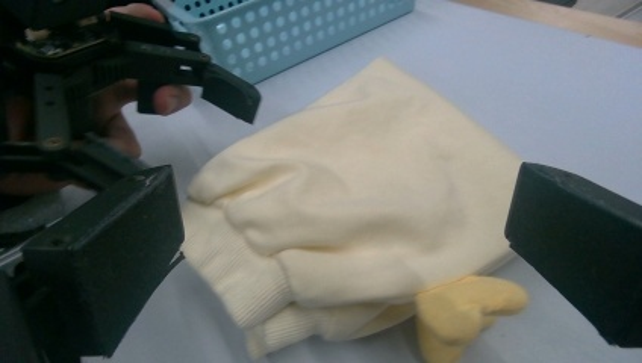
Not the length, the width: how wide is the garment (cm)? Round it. 13
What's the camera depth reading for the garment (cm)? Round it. 17
